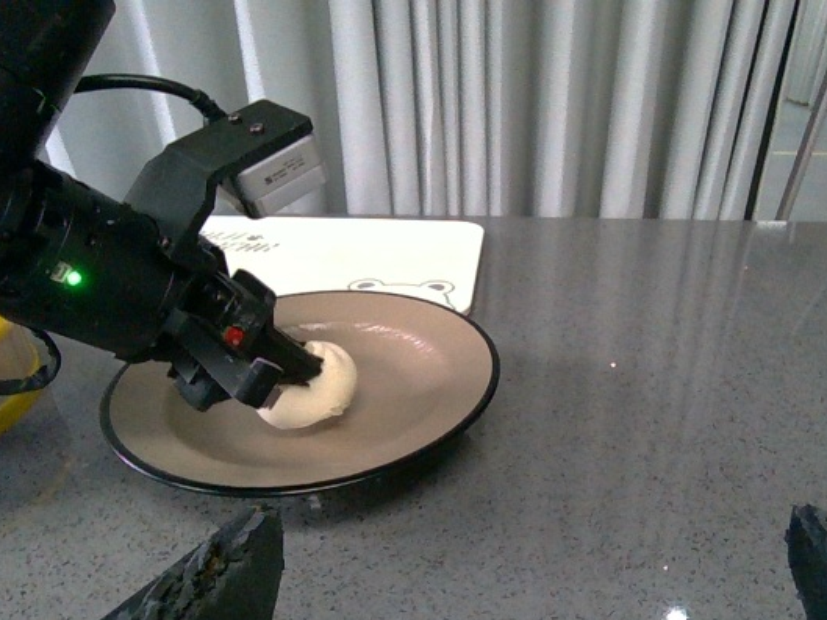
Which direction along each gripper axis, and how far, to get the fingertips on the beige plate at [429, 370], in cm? In the gripper frame, the offset from the fingertips to the beige plate at [429, 370] is 3.5 cm to the left, 12.5 cm down and 27.6 cm forward.
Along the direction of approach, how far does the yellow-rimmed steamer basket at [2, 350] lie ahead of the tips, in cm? 27.3 cm or so.
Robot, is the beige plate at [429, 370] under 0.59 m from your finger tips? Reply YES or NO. YES
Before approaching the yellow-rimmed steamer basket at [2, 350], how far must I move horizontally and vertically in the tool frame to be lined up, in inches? Move the gripper 12.1 in to the left and 4.3 in down.
